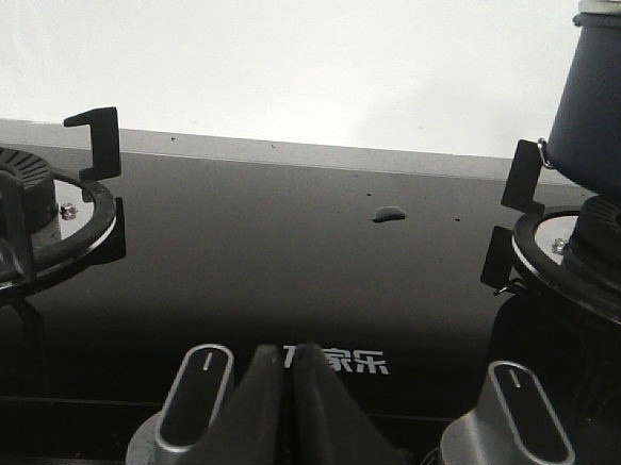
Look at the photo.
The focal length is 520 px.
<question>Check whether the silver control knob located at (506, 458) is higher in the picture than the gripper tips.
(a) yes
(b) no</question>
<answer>(b)</answer>
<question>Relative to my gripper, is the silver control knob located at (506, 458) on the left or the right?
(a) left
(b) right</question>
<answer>(b)</answer>
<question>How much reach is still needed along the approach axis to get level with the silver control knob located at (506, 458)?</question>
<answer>0.7 in</answer>
